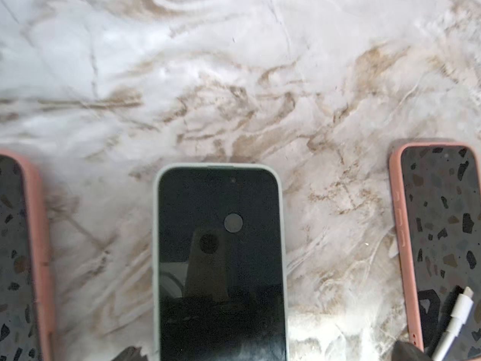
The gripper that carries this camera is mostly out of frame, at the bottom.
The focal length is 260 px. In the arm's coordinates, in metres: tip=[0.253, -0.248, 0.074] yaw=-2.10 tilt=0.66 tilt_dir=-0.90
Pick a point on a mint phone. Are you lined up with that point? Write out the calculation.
Mint phone: pixel (219, 288)
Spot straight below the gripper: (244, 322)
Gap right in the image ≈ -0.014 m
Gap up in the image ≈ 0.018 m
Image right, in the arm's axes = (cos(yaw), sin(yaw)) = (cos(-2.10), sin(-2.10)) = (-0.505, -0.863)
Image up, in the arm's axes = (-sin(yaw), cos(yaw)) = (0.863, -0.505)
Move = gap right × image right + gap up × image up = -0.014 × (-0.505, -0.863) + 0.018 × (0.863, -0.505) = (0.023, 0.003) m
Target = tip + move = (0.253, -0.248) + (0.023, 0.003) = (0.276, -0.245) m
Distance to move = √(0.023² + 0.003²) = 0.023 m
Lined up (within 0.02 m)? 0.023 ≥ 0.02, so no
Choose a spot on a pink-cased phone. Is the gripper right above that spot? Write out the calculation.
Pink-cased phone: pixel (444, 244)
Spot straight below the gripper: (244, 322)
Gap right in the image ≈ 0.145 m
Gap up in the image ≈ 0.042 m
Image right, in the arm's axes = (cos(yaw), sin(yaw)) = (cos(-2.10), sin(-2.10)) = (-0.505, -0.863)
Image up, in the arm's axes = (-sin(yaw), cos(yaw)) = (0.863, -0.505)
Move = gap right × image right + gap up × image up = 0.145 × (-0.505, -0.863) + 0.042 × (0.863, -0.505) = (-0.037, -0.146) m
Target = tip + move = (0.253, -0.248) + (-0.037, -0.146) = (0.216, -0.394) m
Distance to move = √((-0.037)² + (-0.146)²) = 0.151 m
Lined up (within 0.02 m)? 0.151 ≥ 0.02, so no
